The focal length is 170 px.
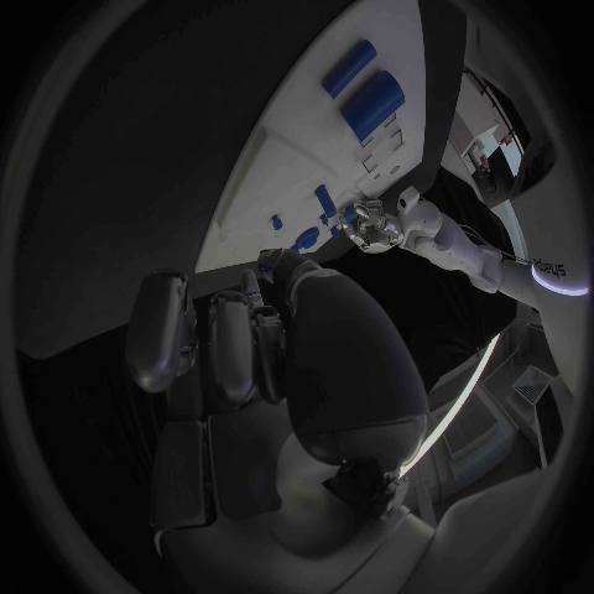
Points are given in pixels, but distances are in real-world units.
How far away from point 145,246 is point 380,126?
0.312 metres

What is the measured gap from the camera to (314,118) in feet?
0.412

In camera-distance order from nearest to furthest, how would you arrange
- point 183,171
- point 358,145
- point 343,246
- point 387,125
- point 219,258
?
1. point 183,171
2. point 387,125
3. point 358,145
4. point 219,258
5. point 343,246

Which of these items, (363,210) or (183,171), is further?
(363,210)

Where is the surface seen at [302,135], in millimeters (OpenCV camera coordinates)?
(11, -131, 140)

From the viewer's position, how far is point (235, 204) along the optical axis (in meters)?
0.170

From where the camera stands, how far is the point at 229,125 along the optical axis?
0.350ft

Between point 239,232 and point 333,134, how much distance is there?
174 millimetres

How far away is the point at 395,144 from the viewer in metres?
0.171

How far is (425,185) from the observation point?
0.474 m

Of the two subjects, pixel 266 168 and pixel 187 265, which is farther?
pixel 187 265

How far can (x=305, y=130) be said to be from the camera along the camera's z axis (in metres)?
0.136

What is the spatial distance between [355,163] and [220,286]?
366 mm

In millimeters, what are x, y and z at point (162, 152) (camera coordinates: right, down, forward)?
(-104, -92, 91)

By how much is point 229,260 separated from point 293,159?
0.698 feet

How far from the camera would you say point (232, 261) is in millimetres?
321

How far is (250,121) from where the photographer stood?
113 mm

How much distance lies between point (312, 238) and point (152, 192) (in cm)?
32.3

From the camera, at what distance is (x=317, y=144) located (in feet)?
0.517

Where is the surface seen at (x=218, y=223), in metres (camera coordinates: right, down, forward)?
(-0.093, -0.073, 0.190)

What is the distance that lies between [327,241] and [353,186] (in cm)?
28.3

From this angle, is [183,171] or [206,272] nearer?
[183,171]

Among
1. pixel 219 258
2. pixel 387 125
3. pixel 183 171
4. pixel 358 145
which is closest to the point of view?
pixel 183 171
